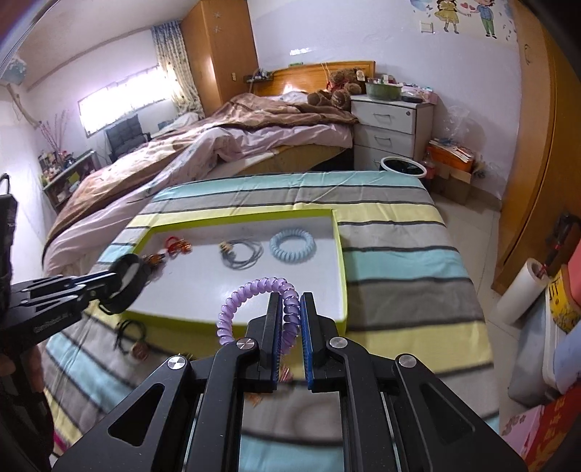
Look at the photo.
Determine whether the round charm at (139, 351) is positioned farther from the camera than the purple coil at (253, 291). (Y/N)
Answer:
Y
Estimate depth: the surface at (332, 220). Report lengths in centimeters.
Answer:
The surface at (332, 220) has a depth from the camera of 27.0 centimeters.
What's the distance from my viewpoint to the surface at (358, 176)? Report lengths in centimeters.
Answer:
From where the picture was taken, the surface at (358, 176) is about 38.4 centimeters away.
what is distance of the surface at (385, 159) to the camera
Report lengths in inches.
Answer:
The z-distance from the camera to the surface at (385, 159) is 40.0 inches.
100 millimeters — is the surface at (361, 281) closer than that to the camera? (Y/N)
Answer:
N
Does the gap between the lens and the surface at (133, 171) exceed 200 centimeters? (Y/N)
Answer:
N
